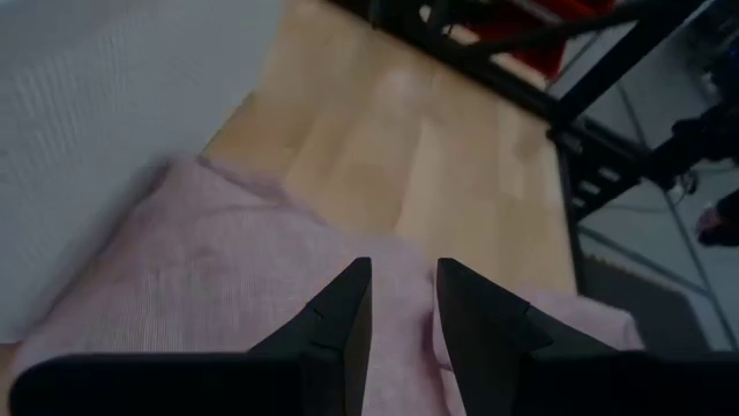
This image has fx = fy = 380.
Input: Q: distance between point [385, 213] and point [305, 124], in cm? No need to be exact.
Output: around 14cm
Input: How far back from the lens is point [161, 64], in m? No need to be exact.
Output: around 0.19m
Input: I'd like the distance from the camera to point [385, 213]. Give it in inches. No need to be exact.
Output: around 16in
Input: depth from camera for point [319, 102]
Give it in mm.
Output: around 467mm
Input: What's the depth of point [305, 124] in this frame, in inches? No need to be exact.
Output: around 17in
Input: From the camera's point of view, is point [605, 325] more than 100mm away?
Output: yes
